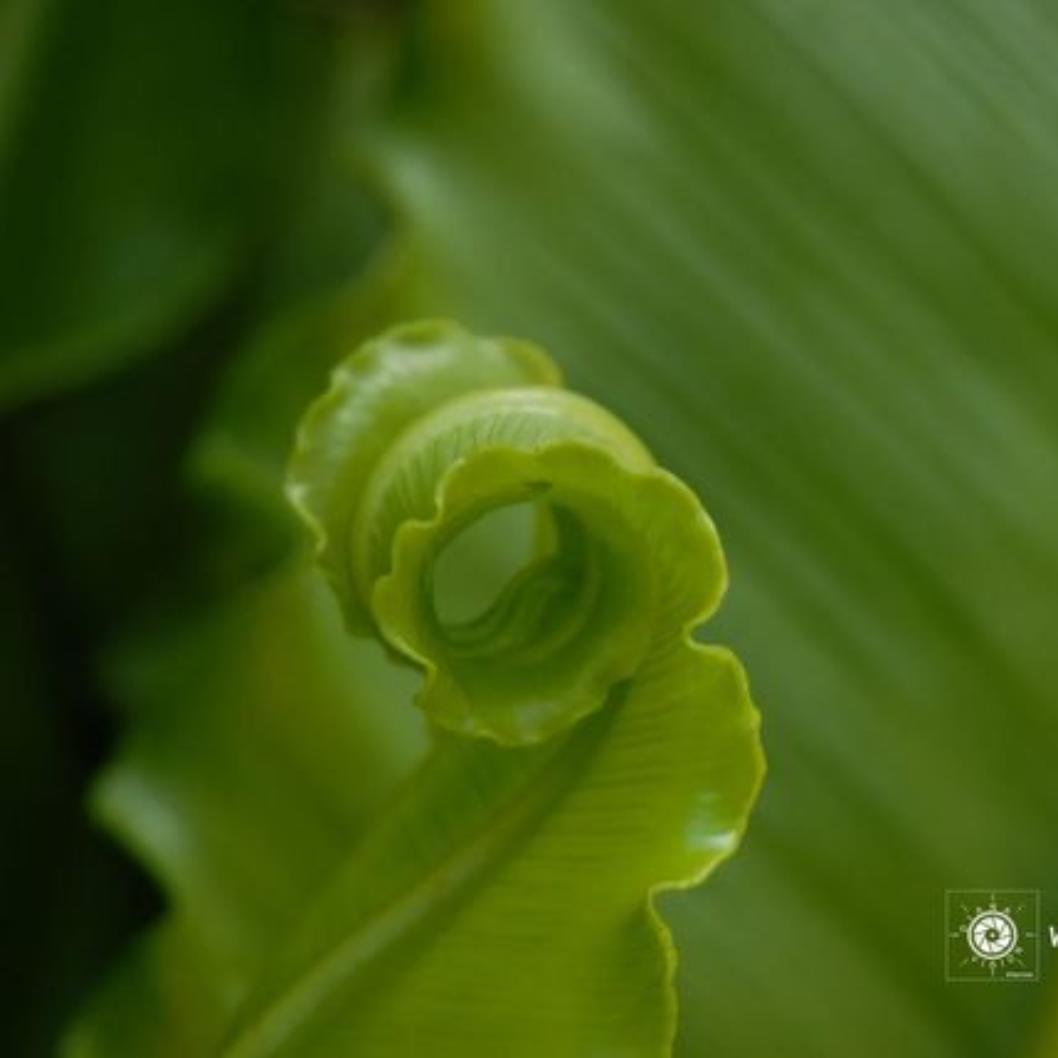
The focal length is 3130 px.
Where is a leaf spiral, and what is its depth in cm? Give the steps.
Pixel: (472, 464)
Edge pixels: (334, 381), (644, 657)
Size in the image = sqrt((644 - 334)**2 + (657 - 381)**2) = 415 px
Physical size ~ 3.5 cm
Depth = focal length * physical size / size in the image = 3130 * 3.5 / 415 = 26.4 cm
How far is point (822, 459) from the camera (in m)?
0.359
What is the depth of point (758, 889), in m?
0.346
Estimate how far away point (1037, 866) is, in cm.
35.3
